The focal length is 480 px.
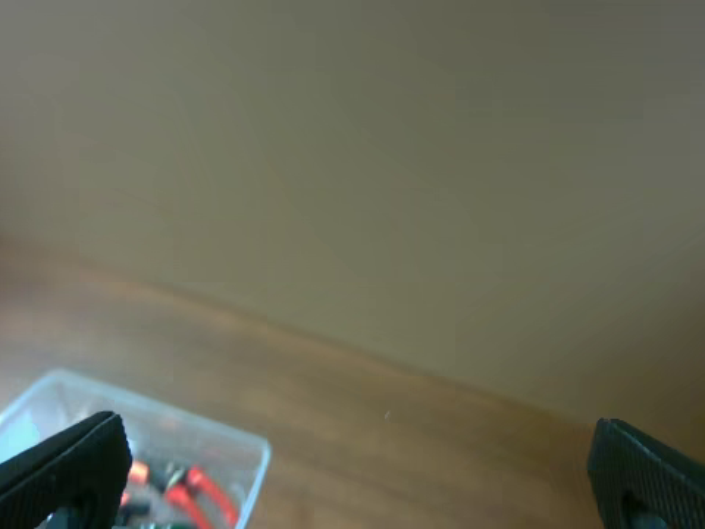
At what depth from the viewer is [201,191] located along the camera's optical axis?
75.2 cm

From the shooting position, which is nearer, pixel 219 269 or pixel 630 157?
pixel 630 157

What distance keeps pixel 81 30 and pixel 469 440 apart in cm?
82.2

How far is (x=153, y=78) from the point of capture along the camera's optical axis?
65.6cm

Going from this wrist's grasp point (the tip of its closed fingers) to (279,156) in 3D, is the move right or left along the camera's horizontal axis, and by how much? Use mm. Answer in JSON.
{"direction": "left", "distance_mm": 103}

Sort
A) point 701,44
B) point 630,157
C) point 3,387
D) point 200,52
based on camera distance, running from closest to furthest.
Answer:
point 701,44 → point 630,157 → point 200,52 → point 3,387

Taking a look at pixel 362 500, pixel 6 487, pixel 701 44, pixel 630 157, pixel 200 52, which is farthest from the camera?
pixel 362 500

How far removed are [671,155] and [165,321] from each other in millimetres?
794

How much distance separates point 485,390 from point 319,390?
0.962 feet

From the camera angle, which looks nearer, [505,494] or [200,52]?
[200,52]

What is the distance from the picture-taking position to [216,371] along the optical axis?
782 millimetres

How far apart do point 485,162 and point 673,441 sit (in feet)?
1.954

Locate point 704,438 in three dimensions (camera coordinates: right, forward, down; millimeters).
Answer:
(573, 763, 284)

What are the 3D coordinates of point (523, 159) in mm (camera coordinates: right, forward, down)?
(208, 576, -128)

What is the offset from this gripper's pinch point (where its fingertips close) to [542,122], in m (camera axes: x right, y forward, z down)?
(0.218, 0.449, -0.198)

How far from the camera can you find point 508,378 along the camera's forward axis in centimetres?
80.3

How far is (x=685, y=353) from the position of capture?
0.676 m

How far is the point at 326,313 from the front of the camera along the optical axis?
0.834 metres

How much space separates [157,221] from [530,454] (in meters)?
0.725

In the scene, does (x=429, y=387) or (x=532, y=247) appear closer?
(x=532, y=247)

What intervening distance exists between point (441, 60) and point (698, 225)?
0.364 m

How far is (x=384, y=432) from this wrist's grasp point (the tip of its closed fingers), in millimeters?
687

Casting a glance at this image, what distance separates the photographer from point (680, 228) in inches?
22.44

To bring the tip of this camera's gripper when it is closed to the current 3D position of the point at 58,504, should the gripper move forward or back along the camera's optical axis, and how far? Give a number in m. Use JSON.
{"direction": "back", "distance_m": 0.020}

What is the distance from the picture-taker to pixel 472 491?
687mm

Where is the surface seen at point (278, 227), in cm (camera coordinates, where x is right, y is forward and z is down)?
(-11.6, 74.9, -5.9)

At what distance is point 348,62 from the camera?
567 millimetres
